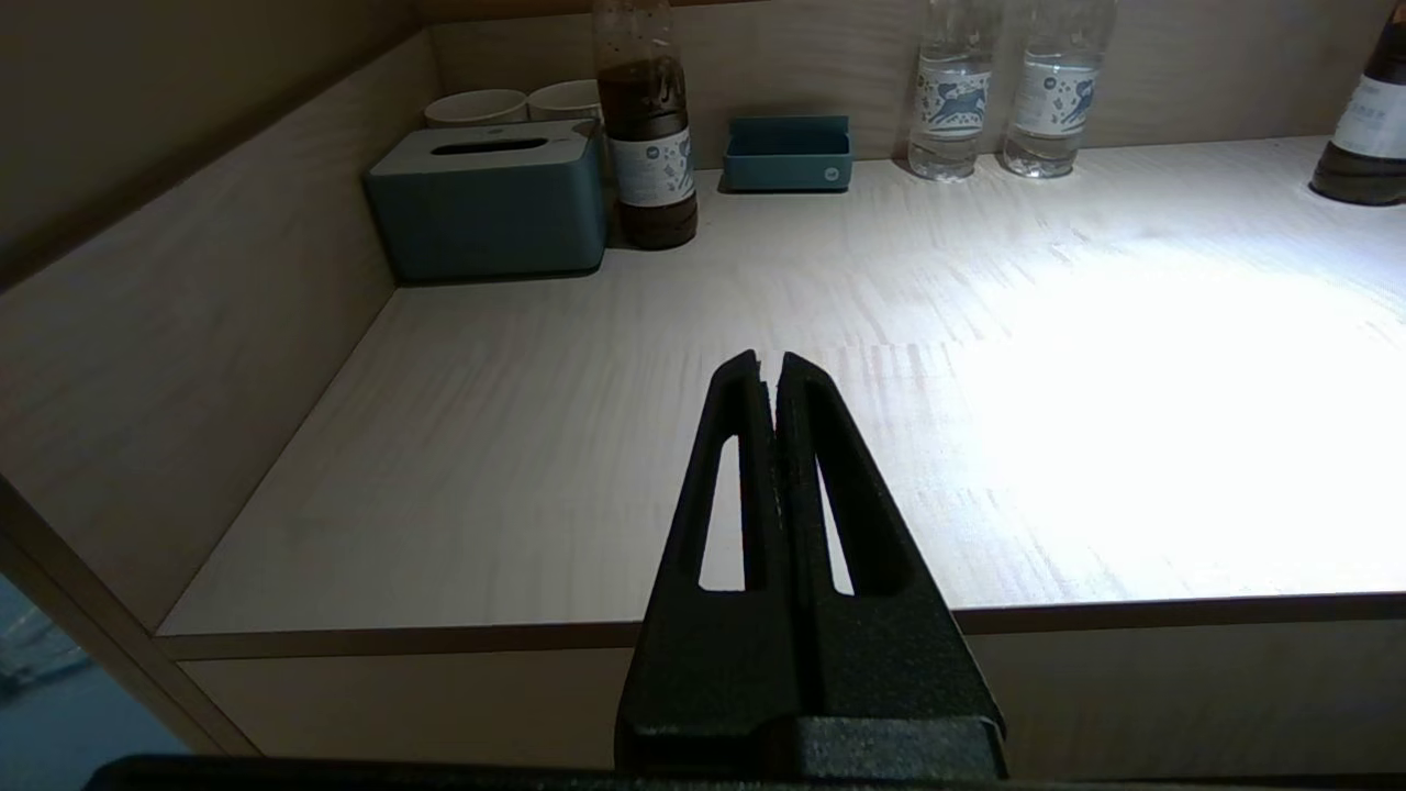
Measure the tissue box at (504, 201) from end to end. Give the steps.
True span ≈ 16.7 cm
Endpoints: (372, 211), (601, 195)
Apparent span = √((601 - 372)² + (211 - 195)²) = 230 px
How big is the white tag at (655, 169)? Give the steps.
True span ≈ 5.8 cm
Endpoints: (616, 174), (692, 165)
Apparent span = √((692 - 616)² + (174 - 165)²) = 77 px
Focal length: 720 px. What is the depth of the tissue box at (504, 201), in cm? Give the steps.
Depth = focal length · true span / apparent span = 720 · 16.7 / 230 = 52.3 cm
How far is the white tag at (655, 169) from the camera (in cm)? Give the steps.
Depth = focal length · true span / apparent span = 720 · 5.8 / 77 = 54.2 cm
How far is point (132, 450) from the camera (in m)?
0.305
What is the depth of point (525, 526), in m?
0.354
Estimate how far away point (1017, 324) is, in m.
0.468
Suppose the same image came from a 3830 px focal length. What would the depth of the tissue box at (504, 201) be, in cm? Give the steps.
Depth = focal length · true span / apparent span = 3830 · 16.7 / 230 = 278.1 cm
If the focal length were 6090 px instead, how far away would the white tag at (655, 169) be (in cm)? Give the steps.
Depth = focal length · true span / apparent span = 6090 · 5.8 / 77 = 458.7 cm
